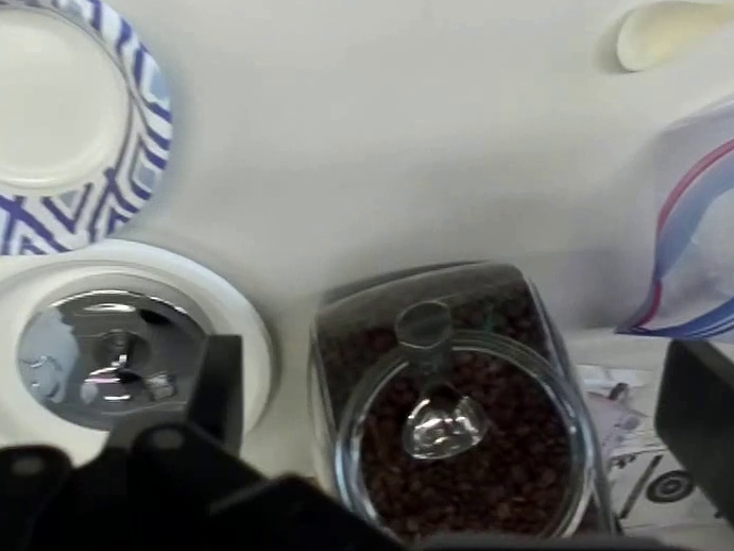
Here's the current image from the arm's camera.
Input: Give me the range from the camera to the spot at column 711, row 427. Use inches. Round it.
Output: ~6 inches
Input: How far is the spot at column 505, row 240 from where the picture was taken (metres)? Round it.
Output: ~0.51 metres
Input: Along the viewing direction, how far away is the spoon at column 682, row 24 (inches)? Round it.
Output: ~17 inches
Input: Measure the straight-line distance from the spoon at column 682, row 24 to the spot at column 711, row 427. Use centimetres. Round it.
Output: ~34 centimetres
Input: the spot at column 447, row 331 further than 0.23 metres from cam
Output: yes
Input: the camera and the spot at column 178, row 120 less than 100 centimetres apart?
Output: yes
